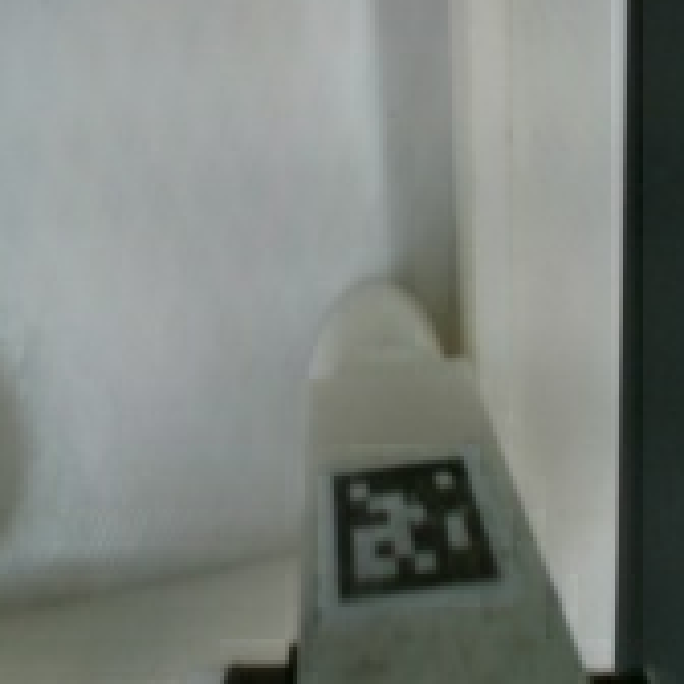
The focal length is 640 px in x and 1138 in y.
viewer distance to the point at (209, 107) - 132 mm
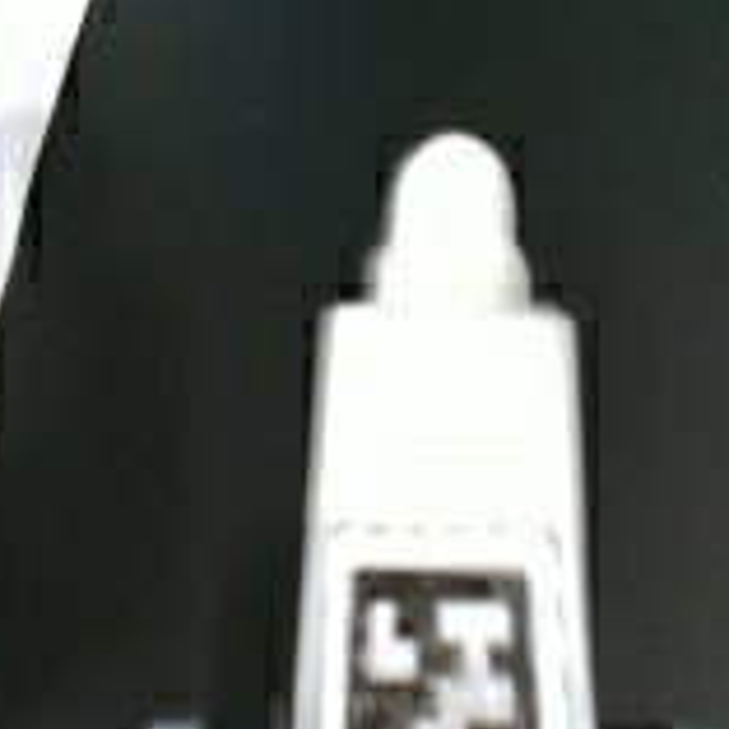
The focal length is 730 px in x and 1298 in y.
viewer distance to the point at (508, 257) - 106 mm
